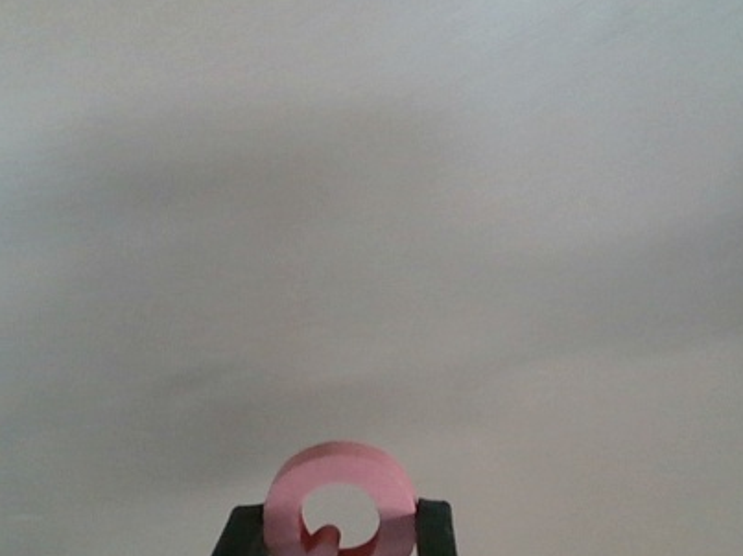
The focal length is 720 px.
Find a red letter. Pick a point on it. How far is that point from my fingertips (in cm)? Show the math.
Where the fingertips would meet: pixel (338, 540), depth ~ 16.4 cm
Red letter: pixel (340, 464), depth ~ 14.5 cm
Ahead = object depth - fingertip depth = 14.5 - 16.4 = -1.9 cm
Right of the fingertips ~ 0.2 cm
Down from the fingertips ~ -2.2 cm
Total distance = sqrt(ahead**2 + right**2 + down**2) = sqrt((-1.9)**2 + 0.2**2 + (-2.2)**2) = 2.9 cm
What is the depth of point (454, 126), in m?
0.241
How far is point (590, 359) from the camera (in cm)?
26.4
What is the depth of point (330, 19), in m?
0.231
